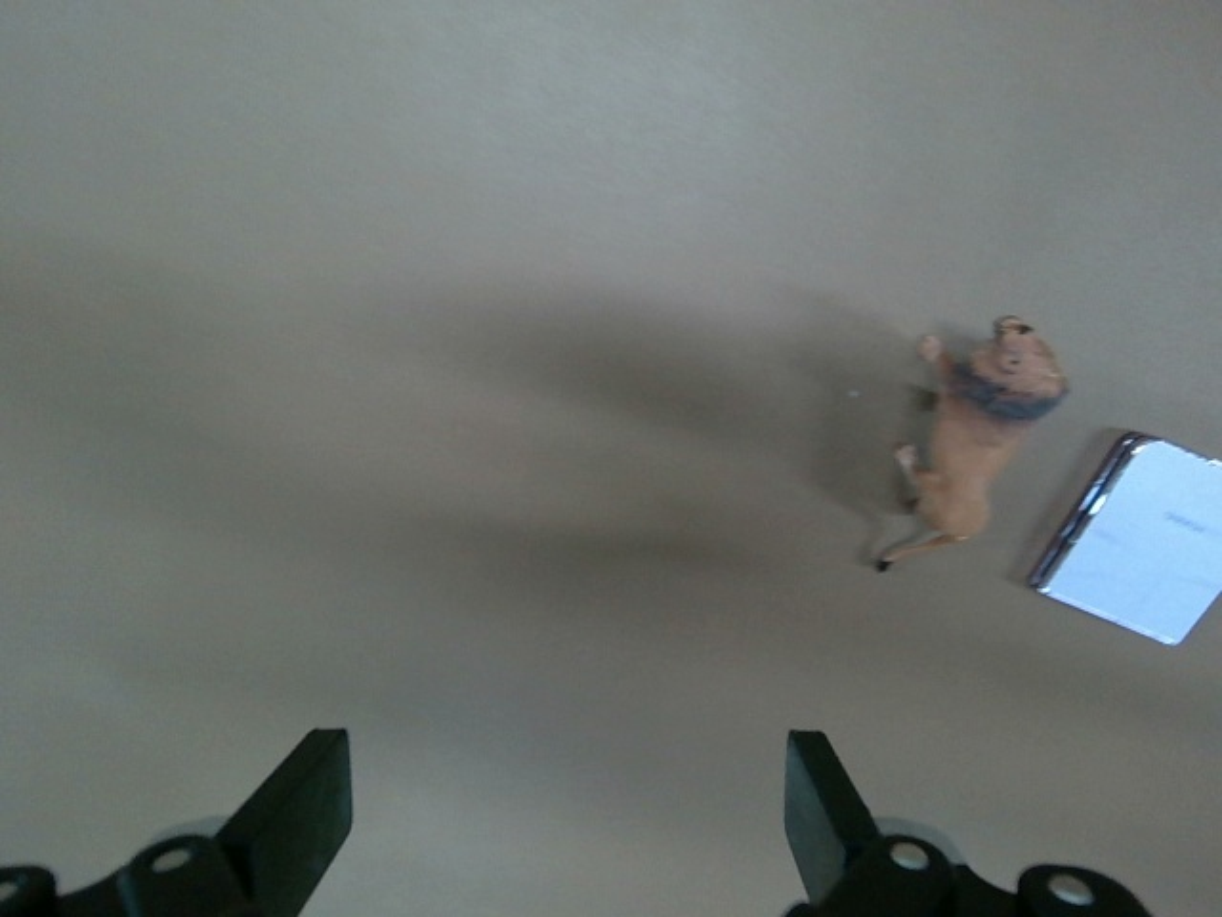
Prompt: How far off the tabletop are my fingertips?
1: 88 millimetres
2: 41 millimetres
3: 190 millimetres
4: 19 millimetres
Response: 3

